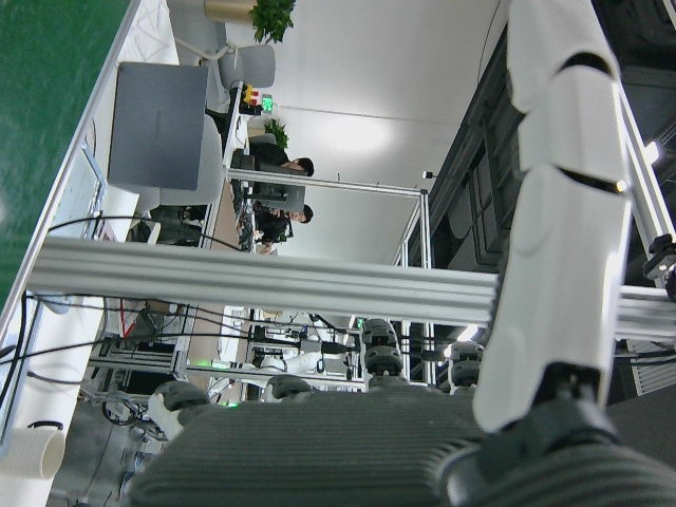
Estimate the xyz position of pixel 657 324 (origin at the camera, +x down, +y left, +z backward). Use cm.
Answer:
(8.1, -37.9, -58.2)

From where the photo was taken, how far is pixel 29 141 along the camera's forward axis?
1.288ft

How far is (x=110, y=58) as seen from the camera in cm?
45.4

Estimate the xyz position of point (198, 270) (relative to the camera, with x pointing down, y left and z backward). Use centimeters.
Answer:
(1.6, 16.1, -56.0)

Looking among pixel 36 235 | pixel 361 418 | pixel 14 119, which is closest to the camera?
pixel 361 418

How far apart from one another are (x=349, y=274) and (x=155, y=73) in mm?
914

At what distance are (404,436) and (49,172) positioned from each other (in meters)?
0.45

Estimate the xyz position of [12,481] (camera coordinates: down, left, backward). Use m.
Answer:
(0.414, 0.604, -0.897)

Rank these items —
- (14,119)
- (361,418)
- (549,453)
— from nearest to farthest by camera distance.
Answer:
1. (549,453)
2. (361,418)
3. (14,119)

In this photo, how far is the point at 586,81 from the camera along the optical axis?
0.249 ft

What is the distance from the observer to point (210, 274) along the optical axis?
0.56 metres

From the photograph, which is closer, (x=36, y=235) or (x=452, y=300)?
(x=36, y=235)

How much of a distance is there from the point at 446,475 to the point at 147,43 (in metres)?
1.56

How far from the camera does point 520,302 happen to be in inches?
2.82

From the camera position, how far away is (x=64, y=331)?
1.04 metres

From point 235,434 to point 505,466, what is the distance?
0.142 ft

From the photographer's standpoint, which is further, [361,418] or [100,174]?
[100,174]

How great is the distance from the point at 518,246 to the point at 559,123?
2.0 cm

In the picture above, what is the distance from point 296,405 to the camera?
3.63 inches

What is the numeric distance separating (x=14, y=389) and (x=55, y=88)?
25.88 inches

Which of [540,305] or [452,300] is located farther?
[452,300]

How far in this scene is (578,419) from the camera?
0.06 m

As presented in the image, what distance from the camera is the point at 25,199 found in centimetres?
40.0
